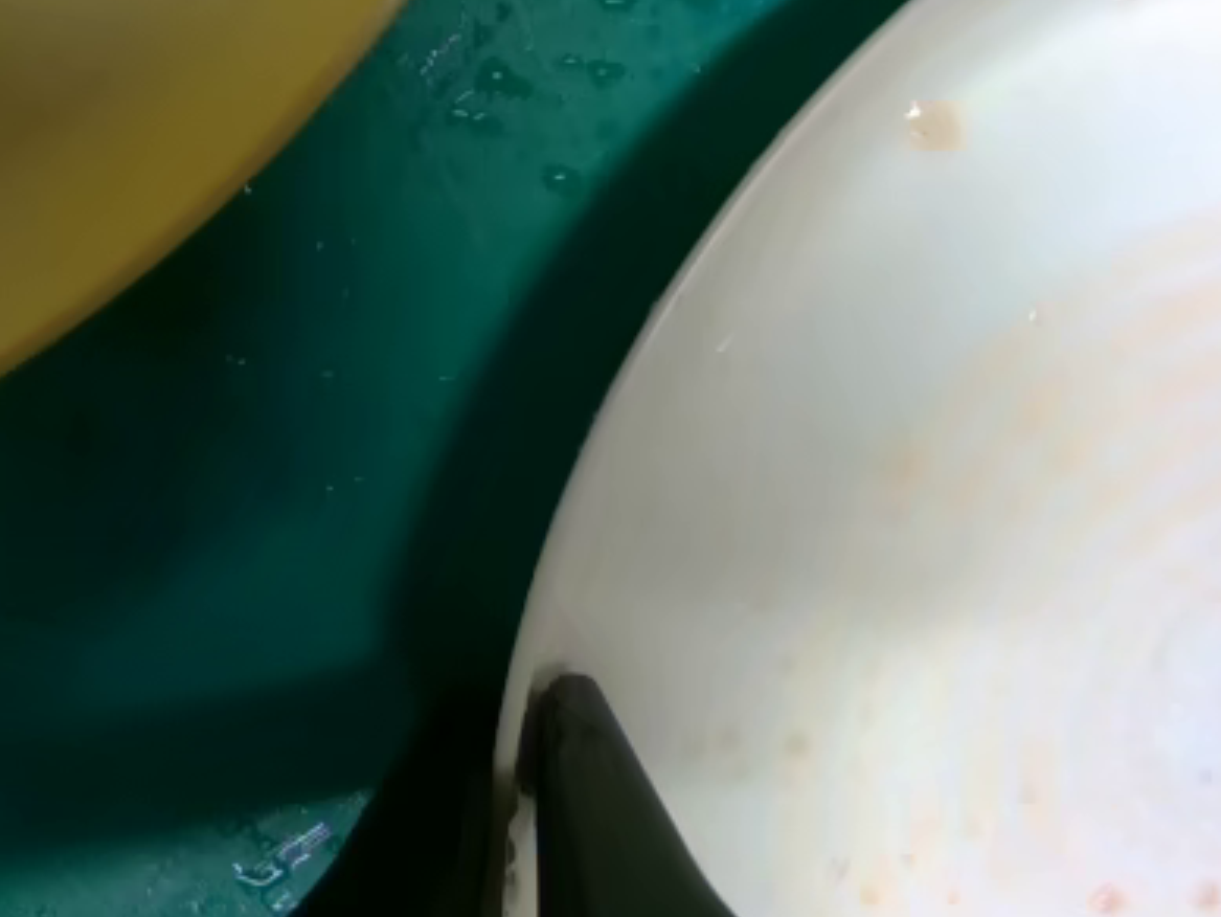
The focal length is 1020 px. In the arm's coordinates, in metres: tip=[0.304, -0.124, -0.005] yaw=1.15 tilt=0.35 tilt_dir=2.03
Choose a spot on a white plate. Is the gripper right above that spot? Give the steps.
White plate: at (1021, 595)
Where the gripper would land: (497, 716)
Gap right in the picture ≈ 0.057 m
Gap up in the picture ≈ 0.007 m
Picture right, in the arm's axes = (cos(yaw), sin(yaw)) = (cos(1.15), sin(1.15)) = (0.408, 0.913)
Picture up, in the arm's axes = (-sin(yaw), cos(yaw)) = (-0.913, 0.408)
Move = gap right · picture right + gap up · picture up = 0.057 · (0.408, 0.913) + 0.007 · (-0.913, 0.408) = (0.017, 0.055) m
New position = tip + move = (0.304, -0.124) + (0.017, 0.055) = (0.321, -0.069) m
Length of the move = √(0.017² + 0.055²) = 0.058 m
Lined up (within 0.02 m)? 0.058 ≥ 0.02, so no
